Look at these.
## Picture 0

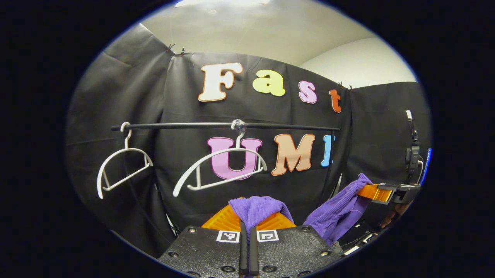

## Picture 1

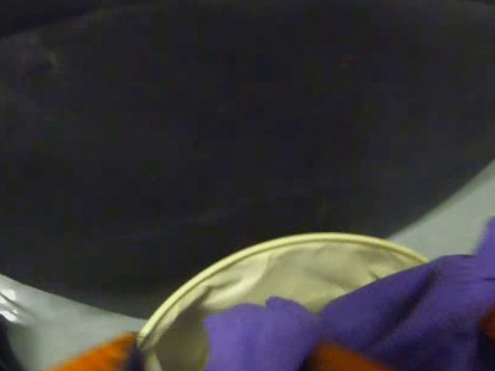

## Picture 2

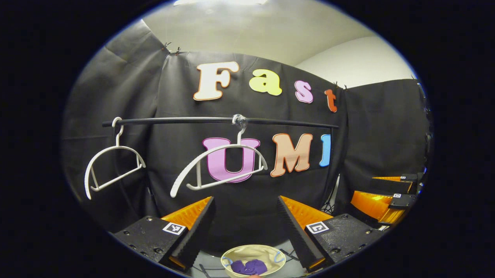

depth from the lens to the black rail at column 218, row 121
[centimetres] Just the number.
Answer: 30.2
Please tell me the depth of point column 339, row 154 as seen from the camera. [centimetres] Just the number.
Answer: 90.7
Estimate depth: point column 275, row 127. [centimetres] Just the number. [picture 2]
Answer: 73.6
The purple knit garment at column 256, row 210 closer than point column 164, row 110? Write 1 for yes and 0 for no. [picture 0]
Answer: 1
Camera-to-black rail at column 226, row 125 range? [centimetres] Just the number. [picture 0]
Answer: 32.6
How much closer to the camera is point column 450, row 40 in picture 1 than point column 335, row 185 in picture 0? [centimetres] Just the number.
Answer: 41.5
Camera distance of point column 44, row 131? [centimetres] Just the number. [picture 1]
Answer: 36.6
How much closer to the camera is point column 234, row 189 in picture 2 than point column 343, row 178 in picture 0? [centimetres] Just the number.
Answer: 20.4
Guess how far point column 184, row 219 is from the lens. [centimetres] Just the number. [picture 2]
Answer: 8.0
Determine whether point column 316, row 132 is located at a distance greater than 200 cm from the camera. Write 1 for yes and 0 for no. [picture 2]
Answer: 0
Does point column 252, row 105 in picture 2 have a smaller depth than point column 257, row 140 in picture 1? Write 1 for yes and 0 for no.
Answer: 0
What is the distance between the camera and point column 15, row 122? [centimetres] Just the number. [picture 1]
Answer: 34.4
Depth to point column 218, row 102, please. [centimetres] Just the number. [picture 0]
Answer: 65.9
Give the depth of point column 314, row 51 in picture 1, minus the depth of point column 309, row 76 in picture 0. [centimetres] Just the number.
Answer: -41.3
